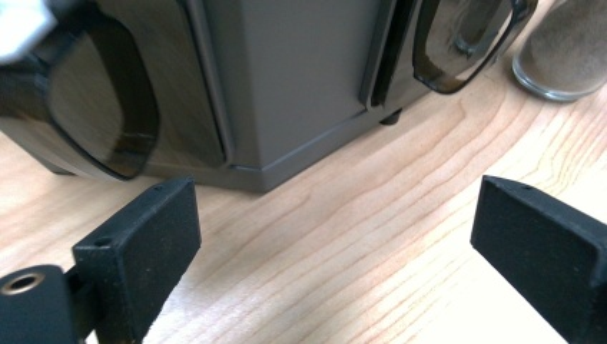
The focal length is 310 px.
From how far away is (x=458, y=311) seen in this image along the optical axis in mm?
156

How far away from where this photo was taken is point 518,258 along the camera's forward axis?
7.8cm

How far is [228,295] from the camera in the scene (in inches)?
6.29

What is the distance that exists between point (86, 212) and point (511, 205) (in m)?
0.211

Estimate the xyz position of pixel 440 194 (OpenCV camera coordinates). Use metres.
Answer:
(0.085, 0.014, 0.194)

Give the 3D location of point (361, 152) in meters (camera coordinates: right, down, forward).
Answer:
(0.039, -0.013, 0.211)

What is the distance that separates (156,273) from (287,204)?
0.119 m

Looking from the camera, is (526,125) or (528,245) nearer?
(528,245)

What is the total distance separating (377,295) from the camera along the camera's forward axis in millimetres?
157

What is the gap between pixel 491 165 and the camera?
0.677ft

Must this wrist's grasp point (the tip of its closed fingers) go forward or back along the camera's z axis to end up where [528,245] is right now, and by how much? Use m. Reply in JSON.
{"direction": "back", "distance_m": 0.039}

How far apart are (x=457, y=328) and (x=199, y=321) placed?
12.7cm

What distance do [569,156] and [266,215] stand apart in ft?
0.695

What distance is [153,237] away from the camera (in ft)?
0.230

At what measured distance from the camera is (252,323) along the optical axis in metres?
0.153

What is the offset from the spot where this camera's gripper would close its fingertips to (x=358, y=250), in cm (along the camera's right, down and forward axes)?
(2.1, 3.5, 5.8)

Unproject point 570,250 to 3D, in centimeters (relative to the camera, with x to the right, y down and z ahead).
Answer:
(5.5, 1.6, 6.4)

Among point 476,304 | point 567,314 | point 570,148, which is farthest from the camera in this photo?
point 570,148

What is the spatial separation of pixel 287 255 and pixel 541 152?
0.190 m

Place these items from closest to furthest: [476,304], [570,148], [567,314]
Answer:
1. [567,314]
2. [476,304]
3. [570,148]

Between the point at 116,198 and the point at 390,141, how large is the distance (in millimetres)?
181

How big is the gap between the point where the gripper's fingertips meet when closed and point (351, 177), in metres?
0.090

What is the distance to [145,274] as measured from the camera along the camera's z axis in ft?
0.220

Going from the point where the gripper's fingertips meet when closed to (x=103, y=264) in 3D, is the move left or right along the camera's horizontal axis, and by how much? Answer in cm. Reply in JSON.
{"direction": "left", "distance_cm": 4.7}

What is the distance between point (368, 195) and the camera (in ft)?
0.635

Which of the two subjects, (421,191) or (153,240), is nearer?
(153,240)

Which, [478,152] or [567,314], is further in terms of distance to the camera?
[478,152]
